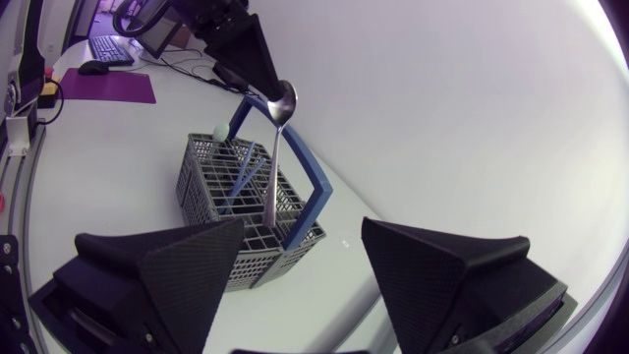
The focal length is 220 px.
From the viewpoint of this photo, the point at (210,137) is 34.1cm away.
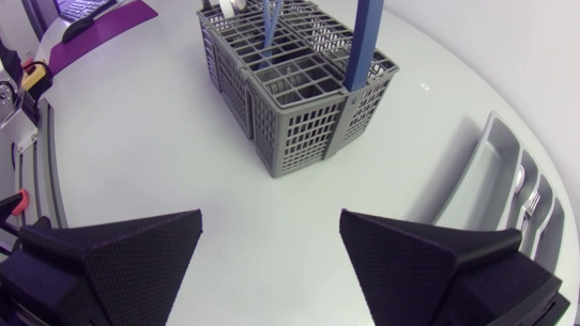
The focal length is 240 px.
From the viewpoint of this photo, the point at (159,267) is 6.7cm away.
